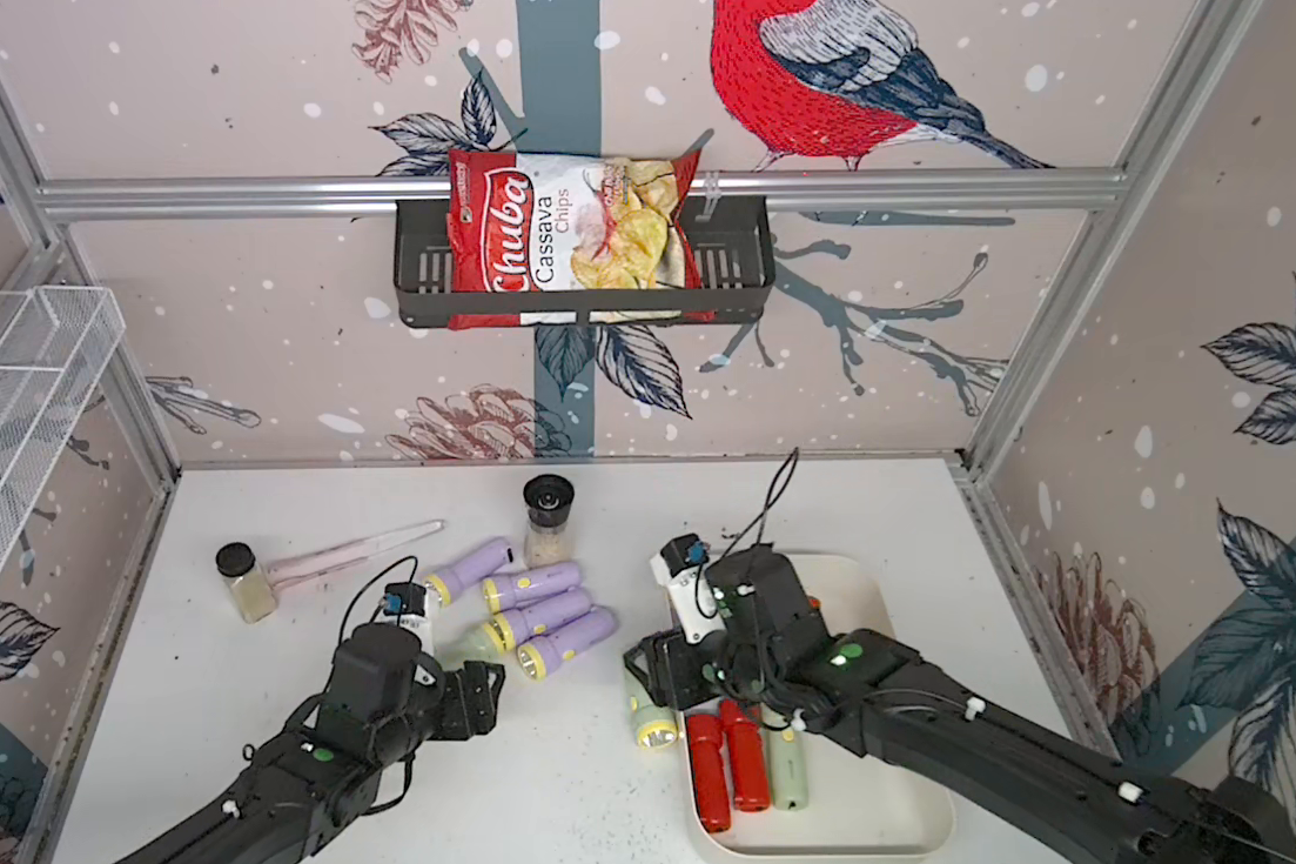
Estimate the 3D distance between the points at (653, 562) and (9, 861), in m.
0.758
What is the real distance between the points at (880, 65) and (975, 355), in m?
0.427
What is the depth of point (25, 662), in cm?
95.7
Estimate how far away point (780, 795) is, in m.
0.885
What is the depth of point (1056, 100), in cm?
89.8
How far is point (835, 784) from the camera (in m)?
0.912
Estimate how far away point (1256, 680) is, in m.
0.797
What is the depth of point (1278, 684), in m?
0.772
